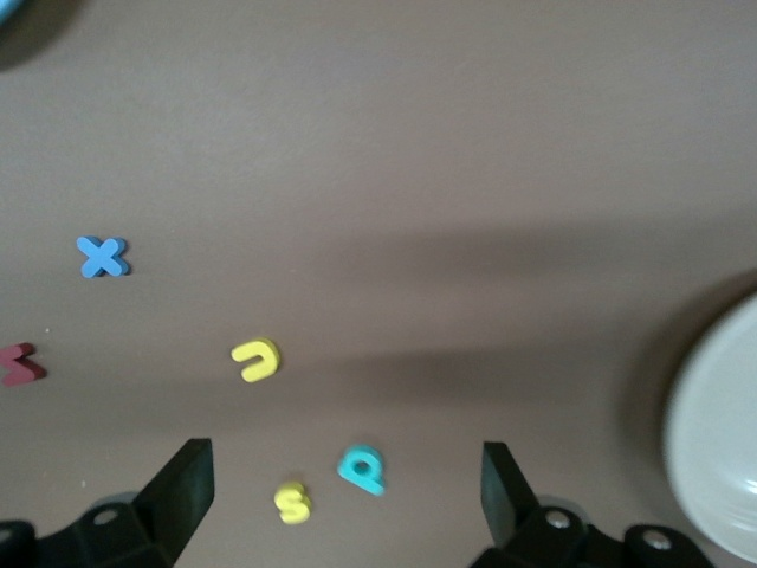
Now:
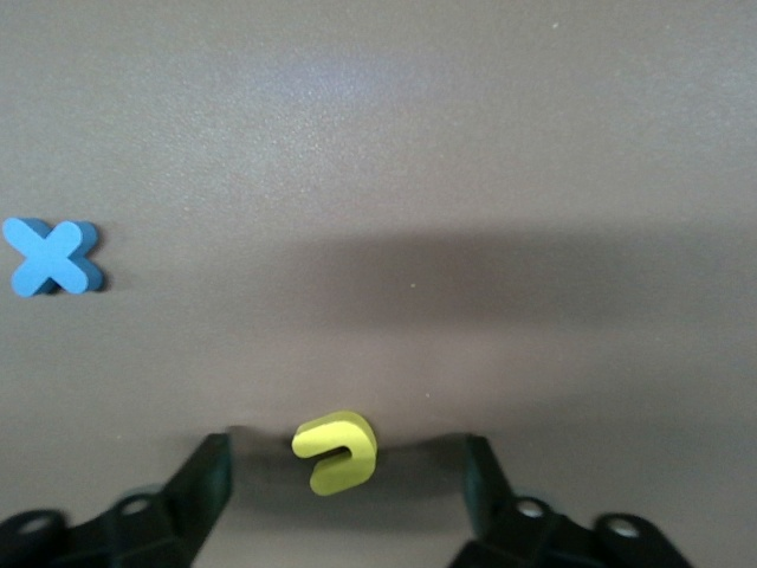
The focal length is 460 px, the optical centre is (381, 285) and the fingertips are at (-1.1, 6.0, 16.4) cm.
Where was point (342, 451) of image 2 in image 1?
[259, 358]
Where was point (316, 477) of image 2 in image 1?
[246, 372]
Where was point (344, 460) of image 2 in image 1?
[260, 362]
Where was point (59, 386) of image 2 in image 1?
[106, 326]
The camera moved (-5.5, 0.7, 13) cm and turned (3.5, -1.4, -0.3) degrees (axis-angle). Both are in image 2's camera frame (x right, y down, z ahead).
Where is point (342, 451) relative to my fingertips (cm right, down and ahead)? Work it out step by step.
Same point in image 1: (259, 358)
Lens distortion: small
Corrected for the turn = (259, 358) rotated by (-3.5, 1.4, 0.3) degrees = (269, 386)
Parallax in x = 269 - 342 = -73 px
Pixels from centre = 269 - 381 = -112 px
Depth = (focal length * move right - pixels from centre * move ahead) / parallax = (460 * (-5.5) - (-112) * 13) / (-73) = (-2530 - (-1456)) / (-73) = -1074 / (-73) = 14.7 cm
Right of the camera = (x - centre x) * depth / focal length = (342 - 381) * 14.7 / 460 = -1.2 cm
Down from the camera = (y - centre y) * depth / focal length = (451 - 285) * 14.7 / 460 = 5.3 cm
From the fingertips = (right, down, depth) - fingertips = (-1.2, 5.3, 14.7) - (-1.1, 6.0, 16.4) = (-0.1, -0.7, -1.7) cm
Would the fingertips close on that exact spot? yes
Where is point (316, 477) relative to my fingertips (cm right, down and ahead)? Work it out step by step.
Same point in image 1: (246, 372)
Lens distortion: small
Corrected for the turn = (246, 372) rotated by (-3.5, 1.4, 0.3) degrees = (256, 400)
Parallax in y = 400 - 477 = -77 px
Pixels from centre = 400 - 285 = 115 px
Depth = (focal length * move down - pixels from centre * move ahead) / parallax = (460 * 0.7 - 115 * 13) / (-77) = (322 - 1495) / (-77) = -1173 / (-77) = 15.2 cm
Right of the camera = (x - centre x) * depth / focal length = (316 - 381) * 15.2 / 460 = -2.1 cm
Down from the camera = (y - centre y) * depth / focal length = (477 - 285) * 15.2 / 460 = 6.3 cm
From the fingertips = (right, down, depth) - fingertips = (-2.1, 6.3, 15.2) - (-1.1, 6.0, 16.4) = (-1.0, 0.3, -1.2) cm
Would the fingertips close on that exact spot? yes
